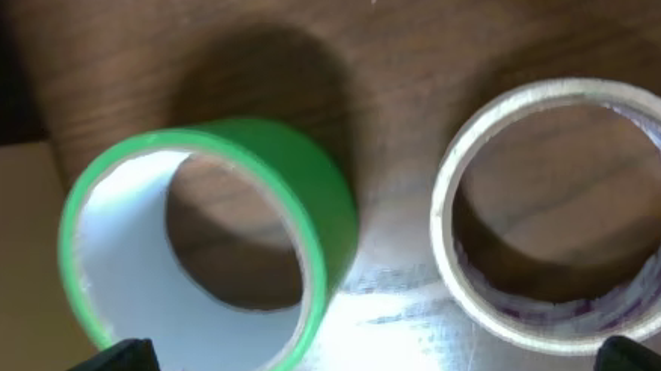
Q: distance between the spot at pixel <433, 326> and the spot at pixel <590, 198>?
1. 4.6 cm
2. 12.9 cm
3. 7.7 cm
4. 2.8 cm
3. 7.7 cm
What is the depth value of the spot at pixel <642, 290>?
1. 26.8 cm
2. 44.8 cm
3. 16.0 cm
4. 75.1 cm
3. 16.0 cm
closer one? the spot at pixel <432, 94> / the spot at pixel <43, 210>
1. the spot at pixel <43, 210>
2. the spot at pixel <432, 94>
2. the spot at pixel <432, 94>
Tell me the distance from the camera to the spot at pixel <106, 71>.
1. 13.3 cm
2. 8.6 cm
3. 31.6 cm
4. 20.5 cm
4. 20.5 cm
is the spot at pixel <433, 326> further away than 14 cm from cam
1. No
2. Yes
2. Yes
